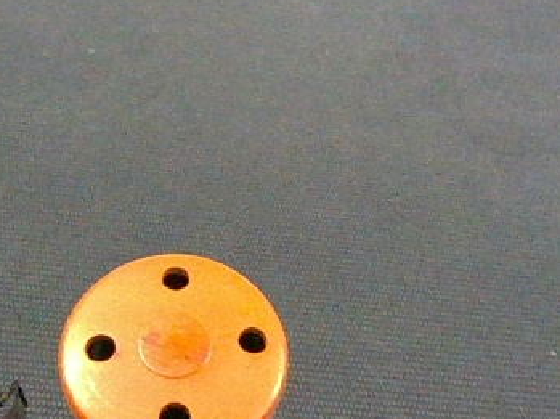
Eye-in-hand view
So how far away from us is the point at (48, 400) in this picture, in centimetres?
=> 19
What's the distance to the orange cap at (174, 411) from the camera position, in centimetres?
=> 11
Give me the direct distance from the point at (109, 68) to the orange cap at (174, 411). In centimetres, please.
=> 23
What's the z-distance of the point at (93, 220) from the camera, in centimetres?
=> 24
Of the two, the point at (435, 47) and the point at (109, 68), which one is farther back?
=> point at (435, 47)
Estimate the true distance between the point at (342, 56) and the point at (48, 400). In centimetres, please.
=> 23
